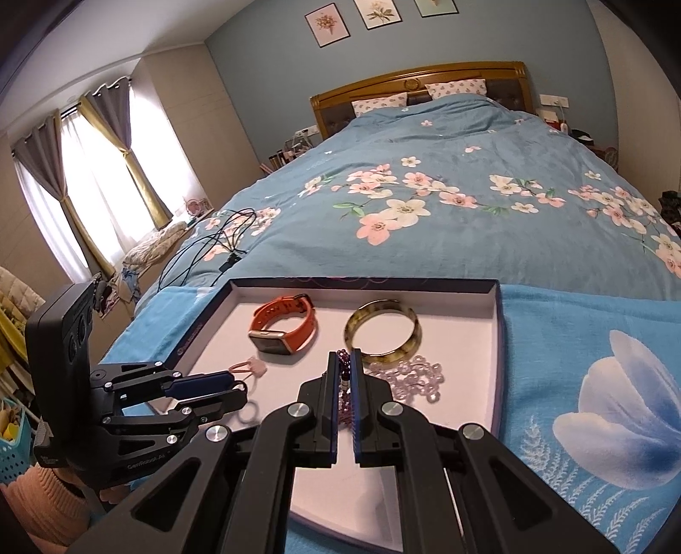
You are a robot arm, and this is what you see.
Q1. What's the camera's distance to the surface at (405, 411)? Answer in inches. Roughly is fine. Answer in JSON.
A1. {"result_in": 3}

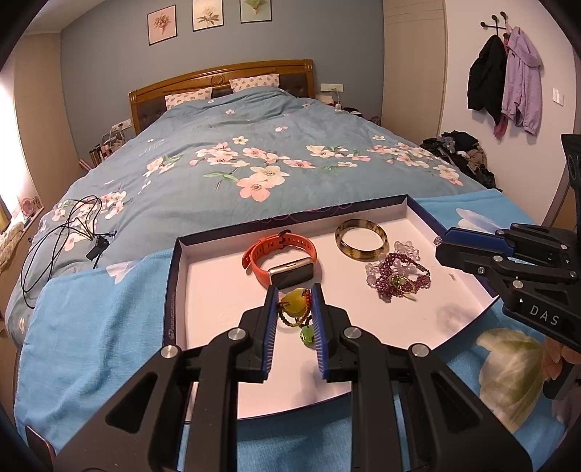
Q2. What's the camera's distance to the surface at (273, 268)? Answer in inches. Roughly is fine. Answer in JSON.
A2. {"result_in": 8}

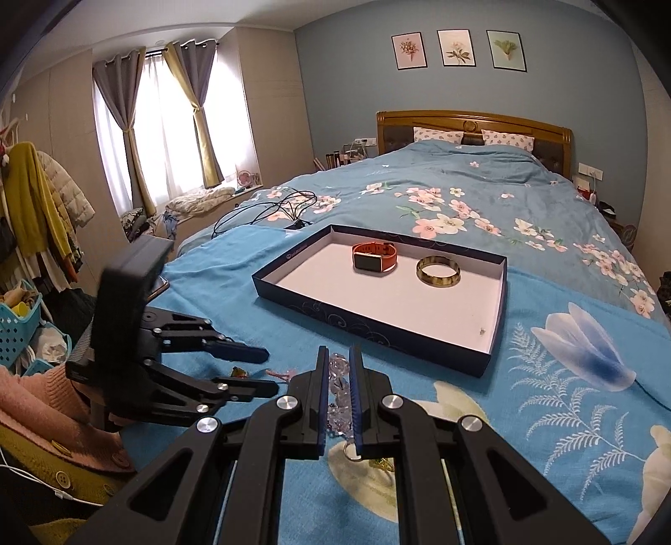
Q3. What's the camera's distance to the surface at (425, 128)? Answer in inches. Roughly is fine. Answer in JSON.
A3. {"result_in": 72}

